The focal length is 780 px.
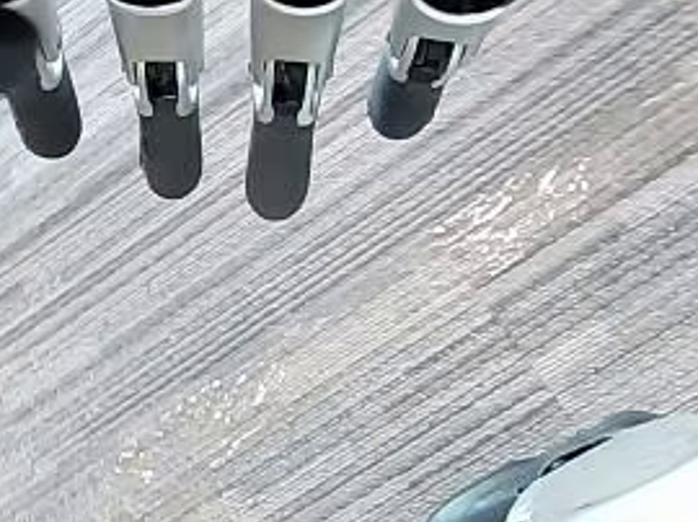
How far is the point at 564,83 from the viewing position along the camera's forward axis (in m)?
0.61

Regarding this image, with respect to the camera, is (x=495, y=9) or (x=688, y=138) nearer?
(x=495, y=9)

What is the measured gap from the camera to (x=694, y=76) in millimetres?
598

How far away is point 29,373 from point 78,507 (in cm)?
11.8

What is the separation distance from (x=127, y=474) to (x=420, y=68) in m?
0.54

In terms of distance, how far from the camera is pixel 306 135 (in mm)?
159

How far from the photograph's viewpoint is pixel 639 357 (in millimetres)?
573

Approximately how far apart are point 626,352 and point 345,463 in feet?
0.69

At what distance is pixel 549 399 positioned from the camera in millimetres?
577

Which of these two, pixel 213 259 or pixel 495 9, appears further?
pixel 213 259

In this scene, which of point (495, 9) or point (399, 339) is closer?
point (495, 9)

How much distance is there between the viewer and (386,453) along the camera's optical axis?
58.1cm

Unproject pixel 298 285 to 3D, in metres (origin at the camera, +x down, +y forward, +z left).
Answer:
(0.018, 0.606, 0.041)

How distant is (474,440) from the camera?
22.75 inches

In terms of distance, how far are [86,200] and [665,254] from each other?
0.45 m

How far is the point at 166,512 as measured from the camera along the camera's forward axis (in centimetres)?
59.8

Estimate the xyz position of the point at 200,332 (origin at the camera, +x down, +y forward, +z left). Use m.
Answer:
(0.056, 0.612, 0.119)

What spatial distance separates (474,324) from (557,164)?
0.13m

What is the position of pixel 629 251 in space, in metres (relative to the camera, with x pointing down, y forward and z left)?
(-0.008, 0.585, -0.192)

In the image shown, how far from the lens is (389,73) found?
15.2 centimetres

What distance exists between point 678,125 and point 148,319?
0.42 meters
